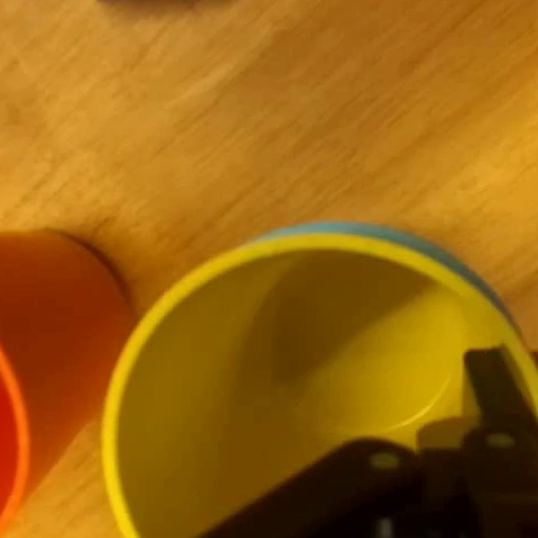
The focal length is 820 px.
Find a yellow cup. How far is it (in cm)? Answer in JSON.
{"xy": [294, 353], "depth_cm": 21.8}
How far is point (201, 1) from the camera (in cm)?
22.7
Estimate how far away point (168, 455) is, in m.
0.172
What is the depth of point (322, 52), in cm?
22.7
